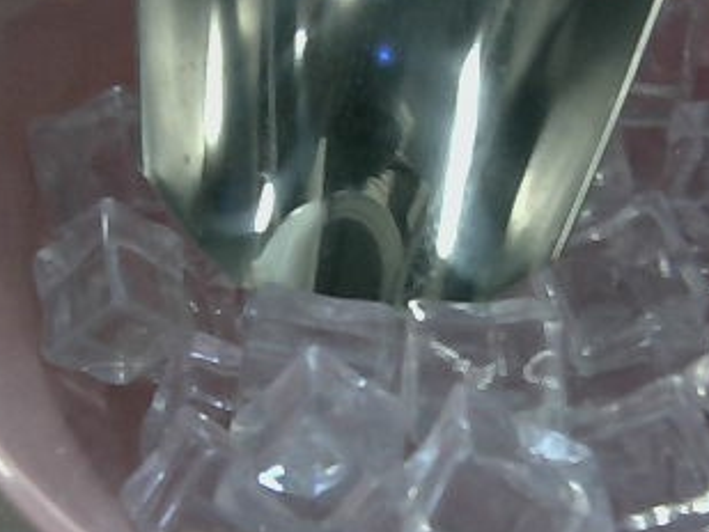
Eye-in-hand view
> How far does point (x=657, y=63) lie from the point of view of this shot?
0.222 m
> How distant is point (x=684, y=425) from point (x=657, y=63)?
0.084 m
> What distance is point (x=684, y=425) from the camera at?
0.174 m
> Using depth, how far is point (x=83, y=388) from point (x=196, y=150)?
0.049 m
